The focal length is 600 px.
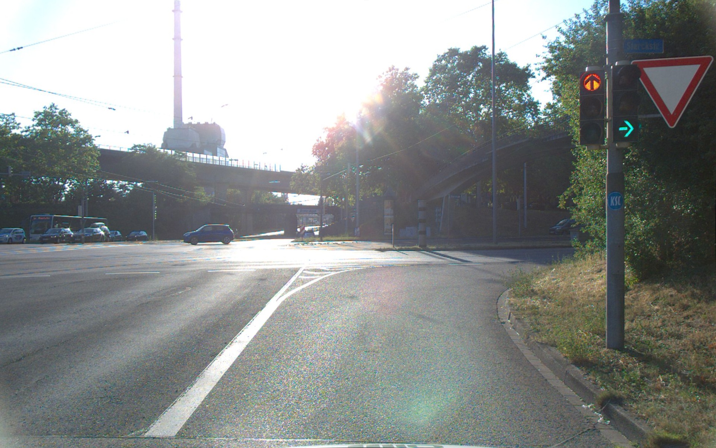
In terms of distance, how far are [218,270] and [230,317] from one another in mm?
9439

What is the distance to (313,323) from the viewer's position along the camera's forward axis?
931 centimetres

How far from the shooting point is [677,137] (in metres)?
9.71

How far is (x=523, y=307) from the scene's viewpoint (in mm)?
10244

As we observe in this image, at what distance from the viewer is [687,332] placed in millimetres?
7072

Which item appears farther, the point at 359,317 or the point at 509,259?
the point at 509,259

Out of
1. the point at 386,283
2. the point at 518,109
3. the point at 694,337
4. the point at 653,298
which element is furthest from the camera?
the point at 518,109

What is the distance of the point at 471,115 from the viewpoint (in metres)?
73.6

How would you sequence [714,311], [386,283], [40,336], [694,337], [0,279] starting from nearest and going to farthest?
[694,337], [714,311], [40,336], [386,283], [0,279]

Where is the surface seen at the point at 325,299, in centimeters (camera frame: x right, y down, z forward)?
(-76, 149, 1187)

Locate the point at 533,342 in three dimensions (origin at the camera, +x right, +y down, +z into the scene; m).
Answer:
(2.19, 1.50, 7.75)

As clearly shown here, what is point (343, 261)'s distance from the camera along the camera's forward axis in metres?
22.9

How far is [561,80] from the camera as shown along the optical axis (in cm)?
1211

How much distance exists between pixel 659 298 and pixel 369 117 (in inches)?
2766

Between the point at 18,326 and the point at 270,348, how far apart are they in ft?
13.8

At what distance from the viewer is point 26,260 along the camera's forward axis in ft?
82.9

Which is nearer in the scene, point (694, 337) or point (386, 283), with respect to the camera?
point (694, 337)

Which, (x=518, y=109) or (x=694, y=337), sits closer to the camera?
(x=694, y=337)

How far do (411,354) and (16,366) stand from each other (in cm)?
432

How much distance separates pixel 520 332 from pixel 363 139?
6989 centimetres

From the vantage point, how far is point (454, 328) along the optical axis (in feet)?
29.1

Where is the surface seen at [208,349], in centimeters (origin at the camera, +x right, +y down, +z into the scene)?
(-187, 148, 724)

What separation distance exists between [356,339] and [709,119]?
5589 millimetres
